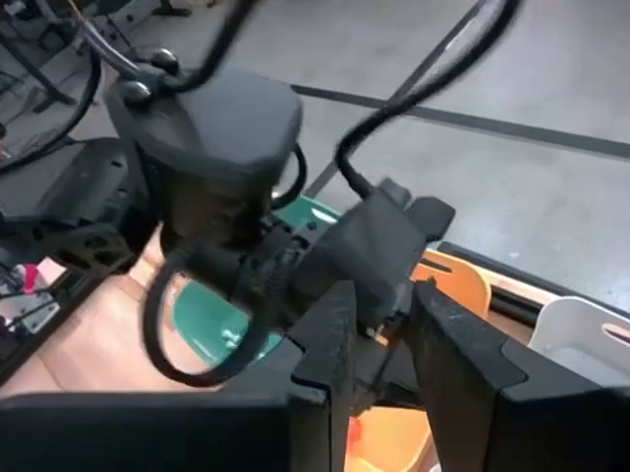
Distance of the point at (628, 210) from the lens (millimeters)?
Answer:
roughly 1302 millimeters
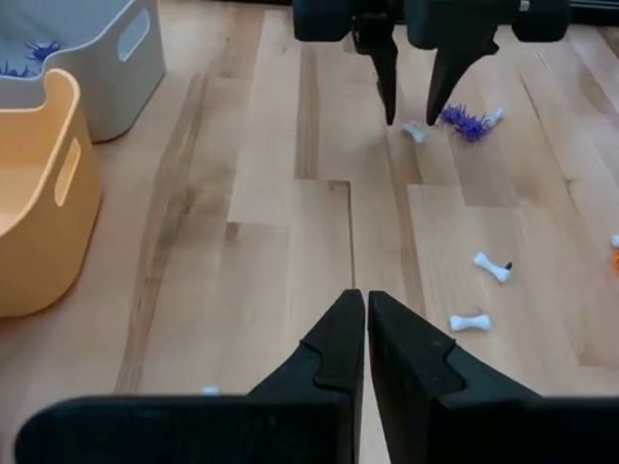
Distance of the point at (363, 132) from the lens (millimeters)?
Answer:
roughly 356 millimeters
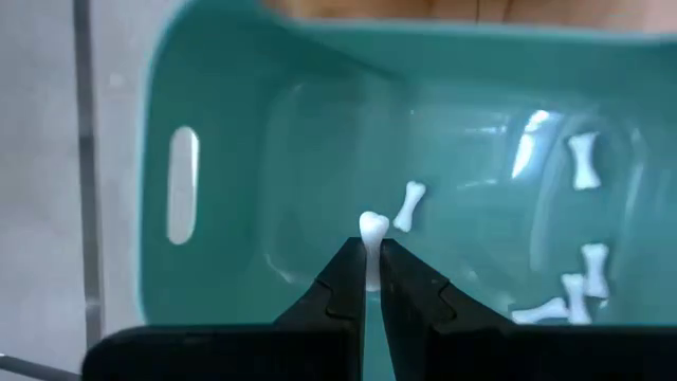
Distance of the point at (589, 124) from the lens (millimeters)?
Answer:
roughly 152 millimeters
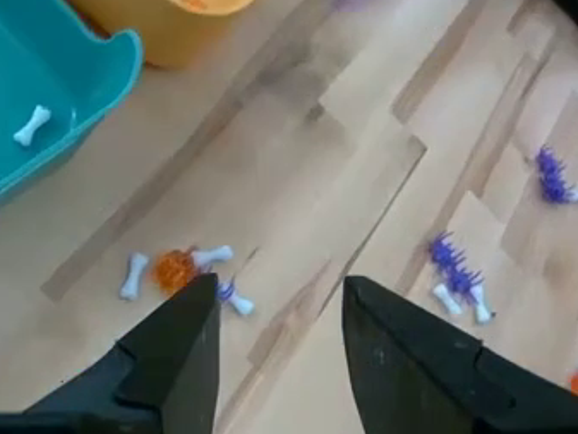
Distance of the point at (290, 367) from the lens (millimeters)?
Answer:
roughly 325 millimeters
